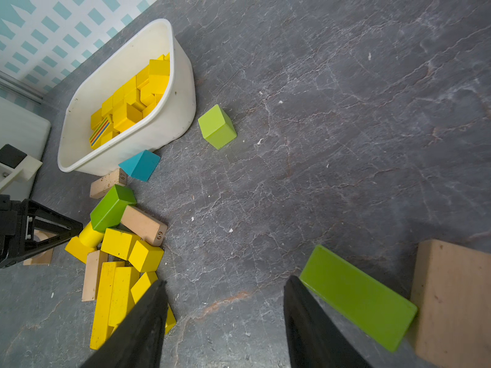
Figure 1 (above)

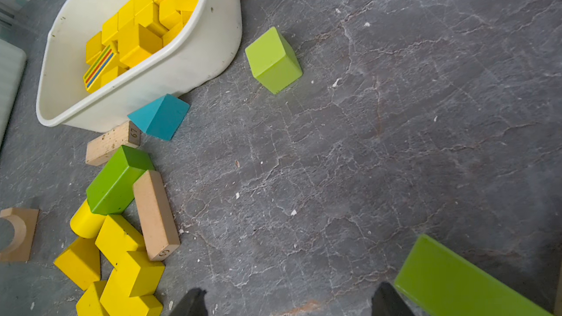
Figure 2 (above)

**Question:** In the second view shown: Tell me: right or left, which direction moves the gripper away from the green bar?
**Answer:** right

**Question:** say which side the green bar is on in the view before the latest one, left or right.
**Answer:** right

